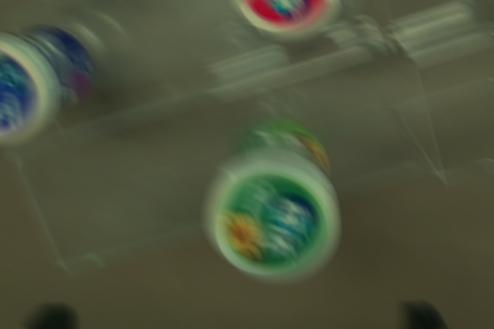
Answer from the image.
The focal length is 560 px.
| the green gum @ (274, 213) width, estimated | 5.2 centimeters |
